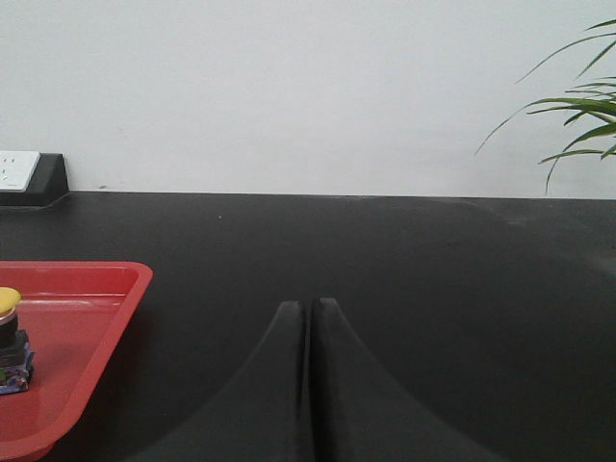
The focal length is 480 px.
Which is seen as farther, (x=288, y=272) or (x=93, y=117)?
(x=93, y=117)

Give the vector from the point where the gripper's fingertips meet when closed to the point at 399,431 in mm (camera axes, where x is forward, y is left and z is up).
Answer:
(-55, -13, 0)

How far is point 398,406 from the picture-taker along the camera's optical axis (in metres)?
0.07

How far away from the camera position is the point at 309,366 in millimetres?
116

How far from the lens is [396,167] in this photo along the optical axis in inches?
34.81

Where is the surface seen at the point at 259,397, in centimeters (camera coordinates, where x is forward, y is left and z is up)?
(7.5, 0.7, -2.9)

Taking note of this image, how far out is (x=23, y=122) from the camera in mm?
815

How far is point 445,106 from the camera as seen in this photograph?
0.85m

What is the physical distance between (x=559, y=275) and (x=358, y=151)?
15.69 inches

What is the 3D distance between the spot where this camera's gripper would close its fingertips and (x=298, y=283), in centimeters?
43.8

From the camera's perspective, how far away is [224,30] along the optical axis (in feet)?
2.56

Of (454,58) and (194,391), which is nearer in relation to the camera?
(194,391)

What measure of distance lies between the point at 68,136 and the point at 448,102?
0.66 metres

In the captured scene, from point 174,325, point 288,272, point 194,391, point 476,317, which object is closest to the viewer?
point 194,391

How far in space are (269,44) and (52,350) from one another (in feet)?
1.87

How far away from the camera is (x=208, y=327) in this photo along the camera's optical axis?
1.514 feet

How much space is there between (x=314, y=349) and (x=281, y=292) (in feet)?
1.42

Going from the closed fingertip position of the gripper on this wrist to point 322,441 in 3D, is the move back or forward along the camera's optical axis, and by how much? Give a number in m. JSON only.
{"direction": "back", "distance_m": 0.031}

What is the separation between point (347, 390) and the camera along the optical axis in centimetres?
7.8

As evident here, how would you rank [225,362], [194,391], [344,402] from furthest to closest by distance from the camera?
[225,362], [194,391], [344,402]

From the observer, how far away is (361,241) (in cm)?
68.1

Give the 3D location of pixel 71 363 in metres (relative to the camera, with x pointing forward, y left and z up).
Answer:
(0.404, 0.197, -0.124)

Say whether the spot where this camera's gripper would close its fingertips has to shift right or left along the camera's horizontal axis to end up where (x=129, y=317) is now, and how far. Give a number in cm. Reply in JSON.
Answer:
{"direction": "left", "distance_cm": 15.4}

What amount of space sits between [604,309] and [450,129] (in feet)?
1.43

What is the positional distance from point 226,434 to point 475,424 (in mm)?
348

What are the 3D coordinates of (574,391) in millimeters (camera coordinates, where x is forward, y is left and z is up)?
(397, -221, -145)

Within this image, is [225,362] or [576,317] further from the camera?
[576,317]
